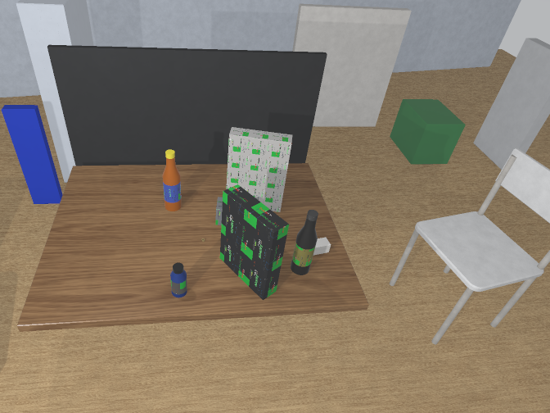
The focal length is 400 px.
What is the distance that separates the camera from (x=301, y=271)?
125.2cm

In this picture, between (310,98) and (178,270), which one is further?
(310,98)

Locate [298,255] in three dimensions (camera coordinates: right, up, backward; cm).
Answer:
(6.9, -14.6, -121.4)

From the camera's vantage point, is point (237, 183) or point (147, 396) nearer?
point (237, 183)

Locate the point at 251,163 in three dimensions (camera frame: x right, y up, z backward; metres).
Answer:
(-0.079, 0.145, -1.355)

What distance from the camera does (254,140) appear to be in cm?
129.8

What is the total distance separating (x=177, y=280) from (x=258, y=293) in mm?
241

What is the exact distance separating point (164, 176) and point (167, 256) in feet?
0.896

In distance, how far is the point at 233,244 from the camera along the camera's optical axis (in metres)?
1.171

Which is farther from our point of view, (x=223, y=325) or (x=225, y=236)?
(x=223, y=325)

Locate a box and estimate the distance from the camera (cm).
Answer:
(252,240), 108.5 cm

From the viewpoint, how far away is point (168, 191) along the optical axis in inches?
53.43

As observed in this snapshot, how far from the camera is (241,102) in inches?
62.52

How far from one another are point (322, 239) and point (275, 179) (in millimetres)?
261

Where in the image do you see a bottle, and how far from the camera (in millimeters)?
(304, 245), 1180 millimeters

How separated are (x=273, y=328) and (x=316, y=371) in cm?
28.9

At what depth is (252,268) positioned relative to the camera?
114.2 centimetres

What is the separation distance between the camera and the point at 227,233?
3.844 feet

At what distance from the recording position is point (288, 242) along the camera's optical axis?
1365 mm
